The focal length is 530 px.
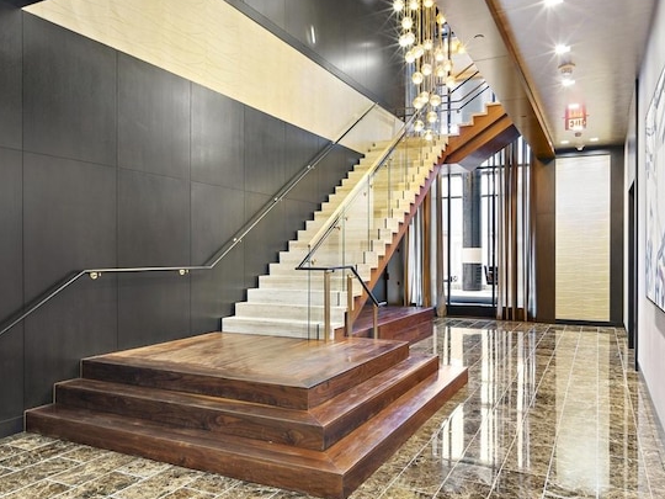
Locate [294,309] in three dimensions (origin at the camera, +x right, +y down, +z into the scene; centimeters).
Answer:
(-46, 74, 656)

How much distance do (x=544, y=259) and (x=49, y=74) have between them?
995cm

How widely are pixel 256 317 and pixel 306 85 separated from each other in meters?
4.07

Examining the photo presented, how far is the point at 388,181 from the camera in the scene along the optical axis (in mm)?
8624

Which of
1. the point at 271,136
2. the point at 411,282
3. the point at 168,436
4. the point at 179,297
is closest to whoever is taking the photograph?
the point at 168,436

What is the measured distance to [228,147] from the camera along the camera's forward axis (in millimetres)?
6930

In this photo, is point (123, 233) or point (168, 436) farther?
point (123, 233)

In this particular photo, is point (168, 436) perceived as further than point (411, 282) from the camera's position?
No

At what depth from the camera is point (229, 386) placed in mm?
4254

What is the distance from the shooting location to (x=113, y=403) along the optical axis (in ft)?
14.6

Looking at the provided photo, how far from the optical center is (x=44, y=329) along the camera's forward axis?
4678 mm

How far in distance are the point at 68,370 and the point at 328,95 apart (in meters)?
6.33

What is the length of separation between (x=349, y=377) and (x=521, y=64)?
4.01m

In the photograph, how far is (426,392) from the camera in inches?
204

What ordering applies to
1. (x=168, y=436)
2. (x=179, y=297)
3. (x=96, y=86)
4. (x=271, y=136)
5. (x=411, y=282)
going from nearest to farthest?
1. (x=168, y=436)
2. (x=96, y=86)
3. (x=179, y=297)
4. (x=271, y=136)
5. (x=411, y=282)

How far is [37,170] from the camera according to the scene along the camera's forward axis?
4.61 meters

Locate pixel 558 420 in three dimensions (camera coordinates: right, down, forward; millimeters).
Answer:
(2041, 1545, 4814)

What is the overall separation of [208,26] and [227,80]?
0.67m

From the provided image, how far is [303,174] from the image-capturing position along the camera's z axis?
855cm

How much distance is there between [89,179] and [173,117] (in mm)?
1387

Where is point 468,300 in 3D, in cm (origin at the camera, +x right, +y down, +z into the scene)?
(329, 122, 1288)

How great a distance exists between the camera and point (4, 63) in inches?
172

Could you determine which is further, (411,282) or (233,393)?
(411,282)
